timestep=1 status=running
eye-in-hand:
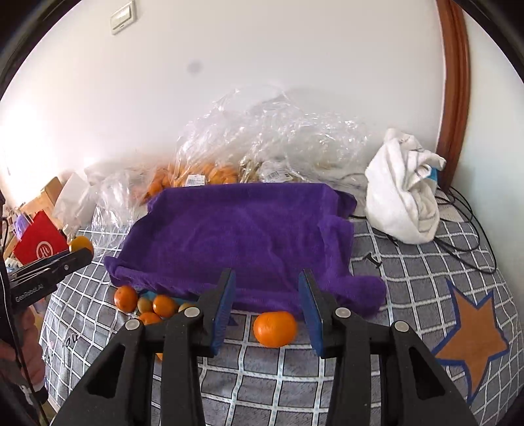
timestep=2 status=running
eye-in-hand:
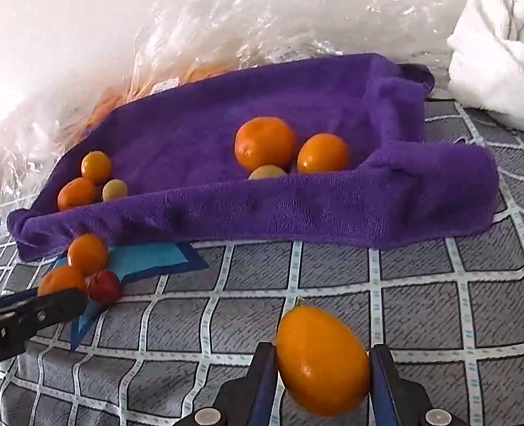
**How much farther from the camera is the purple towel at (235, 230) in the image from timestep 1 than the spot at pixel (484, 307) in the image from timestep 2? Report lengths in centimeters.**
19.8 centimetres.

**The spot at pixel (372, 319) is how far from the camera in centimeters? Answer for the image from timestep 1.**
Approximately 19.3 centimetres.

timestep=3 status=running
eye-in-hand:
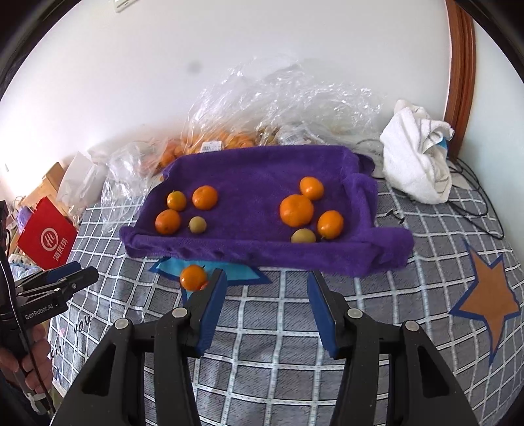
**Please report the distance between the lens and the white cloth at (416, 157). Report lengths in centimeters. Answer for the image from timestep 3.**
Approximately 22.9 centimetres.

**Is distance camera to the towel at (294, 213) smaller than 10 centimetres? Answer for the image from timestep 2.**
No.

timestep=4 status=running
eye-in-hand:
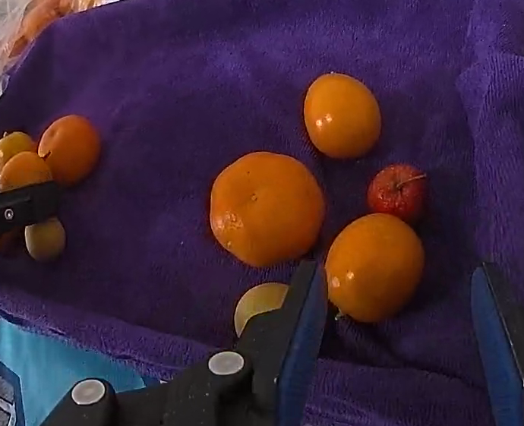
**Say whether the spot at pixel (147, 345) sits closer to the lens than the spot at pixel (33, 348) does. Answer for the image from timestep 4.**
Yes.

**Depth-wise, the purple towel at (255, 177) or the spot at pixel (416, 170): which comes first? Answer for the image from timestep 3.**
The spot at pixel (416, 170).

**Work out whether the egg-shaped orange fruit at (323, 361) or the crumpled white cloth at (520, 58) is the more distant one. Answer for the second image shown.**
The crumpled white cloth.

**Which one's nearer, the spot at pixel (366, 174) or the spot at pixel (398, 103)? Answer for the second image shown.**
The spot at pixel (366, 174).

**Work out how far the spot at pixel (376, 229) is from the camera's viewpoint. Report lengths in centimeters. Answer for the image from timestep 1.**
Approximately 27.4 centimetres.

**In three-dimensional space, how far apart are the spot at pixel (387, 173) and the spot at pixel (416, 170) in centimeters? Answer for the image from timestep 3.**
Approximately 5.6 centimetres.

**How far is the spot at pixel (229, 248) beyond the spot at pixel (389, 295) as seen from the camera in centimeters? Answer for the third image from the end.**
Approximately 6.0 centimetres.

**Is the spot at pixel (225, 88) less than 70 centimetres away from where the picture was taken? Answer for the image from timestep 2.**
Yes.

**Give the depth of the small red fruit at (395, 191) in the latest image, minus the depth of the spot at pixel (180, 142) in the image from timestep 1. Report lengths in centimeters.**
-25.3 centimetres.

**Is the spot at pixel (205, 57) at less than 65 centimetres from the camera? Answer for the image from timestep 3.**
Yes.

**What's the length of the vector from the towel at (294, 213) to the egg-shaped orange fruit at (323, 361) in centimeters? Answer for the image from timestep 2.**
Approximately 9.9 centimetres.

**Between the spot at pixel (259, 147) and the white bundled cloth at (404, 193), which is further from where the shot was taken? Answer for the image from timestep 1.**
The spot at pixel (259, 147).

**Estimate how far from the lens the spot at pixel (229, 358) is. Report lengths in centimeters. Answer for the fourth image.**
Approximately 8.6 centimetres.

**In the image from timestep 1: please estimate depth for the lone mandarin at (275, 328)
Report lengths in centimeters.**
Approximately 17.6 centimetres.

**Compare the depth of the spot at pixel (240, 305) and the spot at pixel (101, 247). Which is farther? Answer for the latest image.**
The spot at pixel (101, 247).

